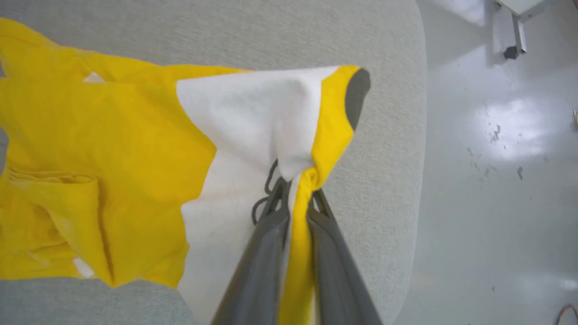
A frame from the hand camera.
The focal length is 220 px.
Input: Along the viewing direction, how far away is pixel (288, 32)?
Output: 21.7 cm.
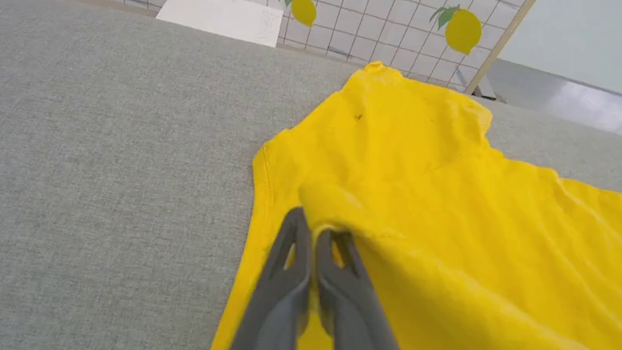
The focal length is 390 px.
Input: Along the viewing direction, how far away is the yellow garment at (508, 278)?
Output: 23.8 cm.
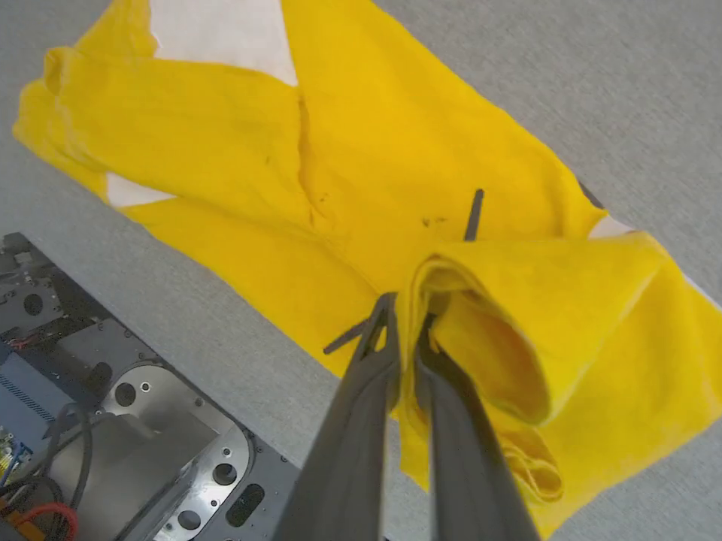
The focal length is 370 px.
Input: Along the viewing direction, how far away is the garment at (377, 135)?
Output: 16.0 cm.
